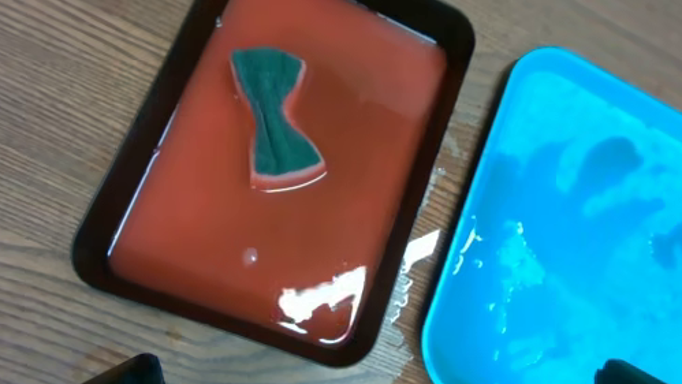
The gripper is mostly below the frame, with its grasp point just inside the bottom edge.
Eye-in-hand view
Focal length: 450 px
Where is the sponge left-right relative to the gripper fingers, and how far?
0.060 metres to the left
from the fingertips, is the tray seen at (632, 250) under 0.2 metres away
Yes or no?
no
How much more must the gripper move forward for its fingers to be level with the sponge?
roughly 0.207 metres
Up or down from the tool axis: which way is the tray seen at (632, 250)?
down
